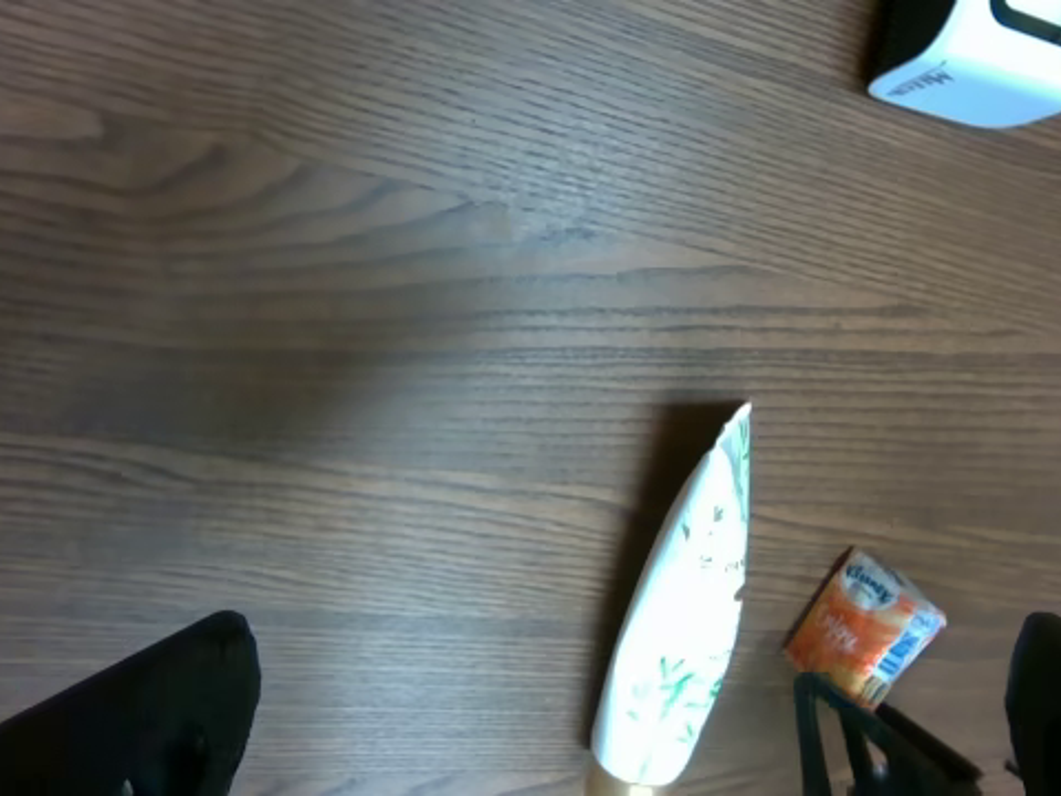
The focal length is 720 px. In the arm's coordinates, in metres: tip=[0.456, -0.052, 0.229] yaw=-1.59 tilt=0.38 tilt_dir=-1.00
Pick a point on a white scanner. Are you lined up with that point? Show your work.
White scanner: pixel (993, 63)
Spot straight below the gripper: (445, 349)
Offset right in the picture ≈ 0.216 m
Offset up in the picture ≈ 0.119 m
Picture right, in the arm's axes = (cos(yaw), sin(yaw)) = (cos(-1.59), sin(-1.59)) = (-0.019, -1.000)
Picture up, in the arm's axes = (-sin(yaw), cos(yaw)) = (1.000, -0.019)
Move = offset right × picture right + offset up × picture up = 0.216 × (-0.019, -1.000) + 0.119 × (1.000, -0.019) = (0.115, -0.218) m
Goal = tip + move = (0.456, -0.052) + (0.115, -0.218) = (0.571, -0.270) m
Length of the move = √(0.115² + (-0.218)²) = 0.246 m
Lined up (within 0.02 m)? 0.246 ≥ 0.02, so no
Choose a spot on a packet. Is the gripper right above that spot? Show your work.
Packet: pixel (869, 626)
Spot straight below the gripper: (445, 349)
Offset right in the picture ≈ 0.206 m
Offset up in the picture ≈ -0.150 m
Picture right, in the arm's axes = (cos(yaw), sin(yaw)) = (cos(-1.59), sin(-1.59)) = (-0.019, -1.000)
Picture up, in the arm's axes = (-sin(yaw), cos(yaw)) = (1.000, -0.019)
Move = offset right × picture right + offset up × picture up = 0.206 × (-0.019, -1.000) + (-0.150) × (1.000, -0.019) = (-0.154, -0.203) m
Goal = tip + move = (0.456, -0.052) + (-0.154, -0.203) = (0.302, -0.255) m
Length of the move = √((-0.154)² + (-0.203)²) = 0.255 m
Lined up (within 0.02 m)? 0.255 ≥ 0.02, so no
